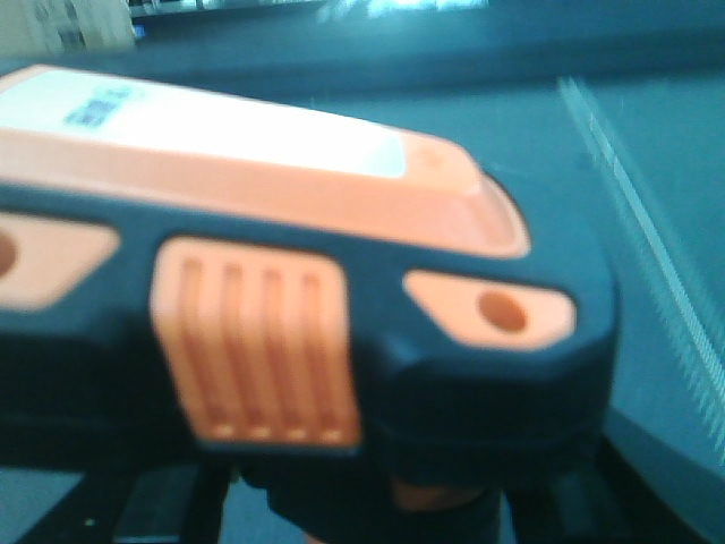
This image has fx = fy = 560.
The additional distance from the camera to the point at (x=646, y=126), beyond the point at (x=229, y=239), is 468 mm.
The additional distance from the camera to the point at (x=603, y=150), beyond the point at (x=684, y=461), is 419 mm.
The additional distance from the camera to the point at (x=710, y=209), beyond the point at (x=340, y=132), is 314 mm.
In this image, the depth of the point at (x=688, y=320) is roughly 308 mm.
